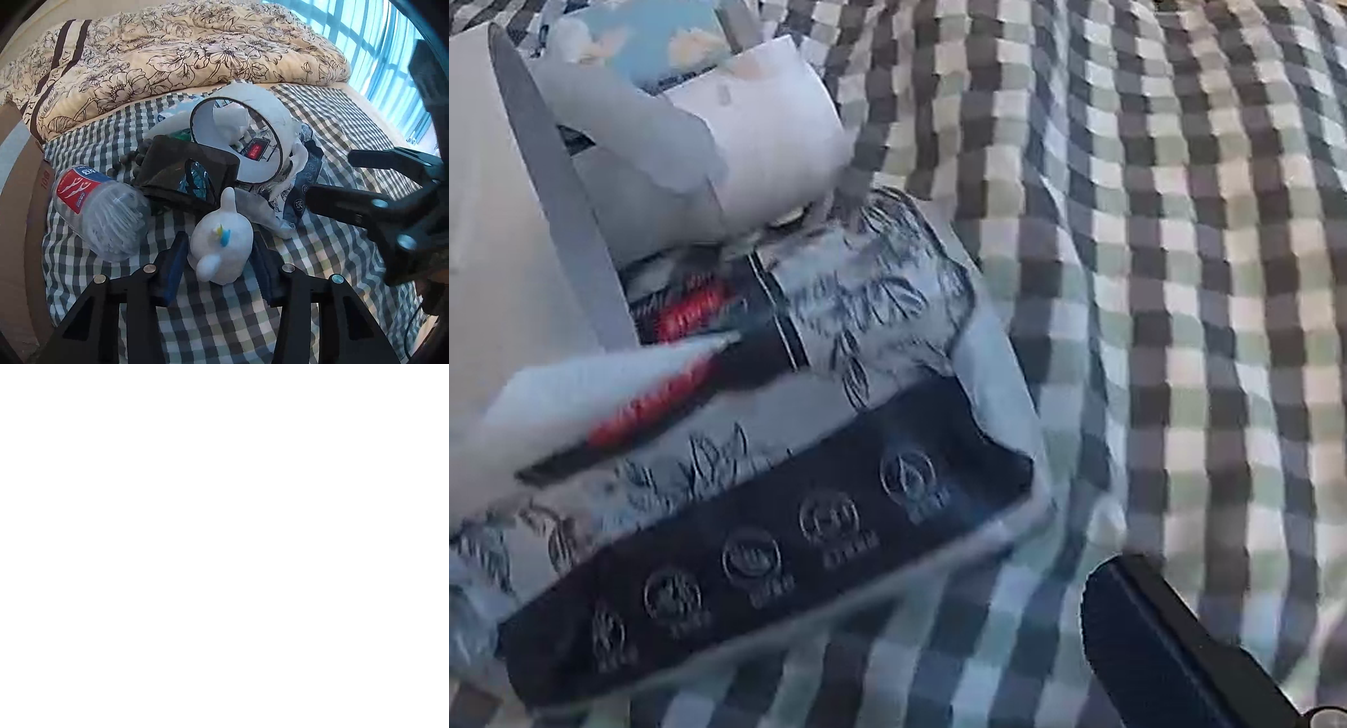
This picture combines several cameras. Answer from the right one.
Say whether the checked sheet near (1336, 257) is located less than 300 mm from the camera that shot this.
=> yes
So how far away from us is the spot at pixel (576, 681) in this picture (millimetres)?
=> 134
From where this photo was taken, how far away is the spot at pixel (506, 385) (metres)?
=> 0.107
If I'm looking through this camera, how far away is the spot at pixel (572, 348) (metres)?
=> 0.111
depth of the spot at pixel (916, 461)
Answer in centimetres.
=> 14.3
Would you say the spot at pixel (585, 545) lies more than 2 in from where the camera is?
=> yes
